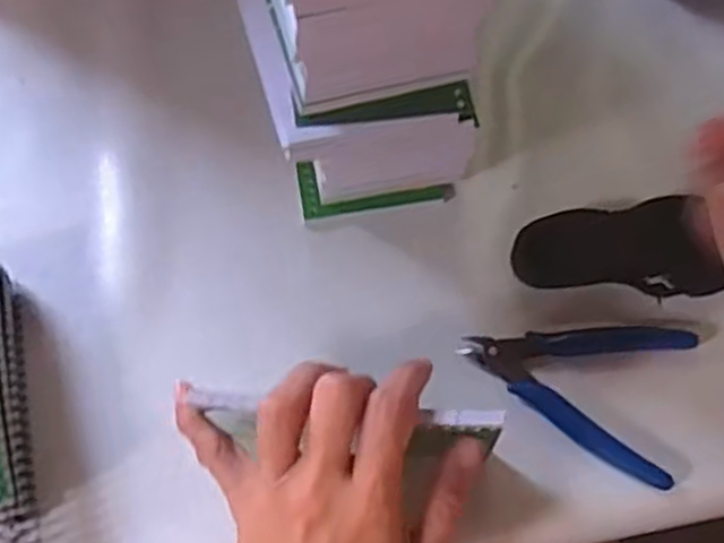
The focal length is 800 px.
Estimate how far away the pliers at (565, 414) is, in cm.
42.4
